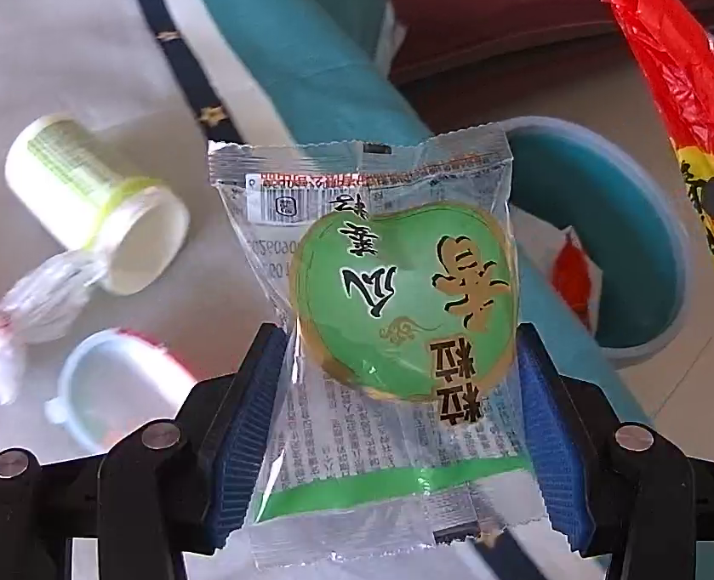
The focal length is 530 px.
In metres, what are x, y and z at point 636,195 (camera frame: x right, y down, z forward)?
(0.271, -0.085, 0.451)

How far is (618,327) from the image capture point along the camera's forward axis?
491mm

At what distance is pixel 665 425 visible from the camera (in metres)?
0.819

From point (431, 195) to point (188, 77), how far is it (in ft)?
0.830

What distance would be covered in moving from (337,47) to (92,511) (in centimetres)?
34.5

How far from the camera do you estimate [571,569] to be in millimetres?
220

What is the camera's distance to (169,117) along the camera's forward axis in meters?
0.290

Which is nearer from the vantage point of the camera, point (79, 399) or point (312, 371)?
point (312, 371)

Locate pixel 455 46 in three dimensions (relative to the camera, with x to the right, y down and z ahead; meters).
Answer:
(0.123, -0.306, 0.601)

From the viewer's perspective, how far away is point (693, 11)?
106.3 centimetres

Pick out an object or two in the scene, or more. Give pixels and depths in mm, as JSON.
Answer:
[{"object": "green label", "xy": [401, 303], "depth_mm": 110}, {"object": "round lid", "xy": [111, 388], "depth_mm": 211}]

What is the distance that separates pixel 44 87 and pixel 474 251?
12.28 inches

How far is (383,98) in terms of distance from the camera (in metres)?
0.330

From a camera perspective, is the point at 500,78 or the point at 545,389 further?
the point at 500,78

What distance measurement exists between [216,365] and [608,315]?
43.1cm

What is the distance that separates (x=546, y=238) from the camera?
49.2 cm

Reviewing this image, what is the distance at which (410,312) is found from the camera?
0.110 meters

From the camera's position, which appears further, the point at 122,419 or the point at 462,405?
the point at 122,419
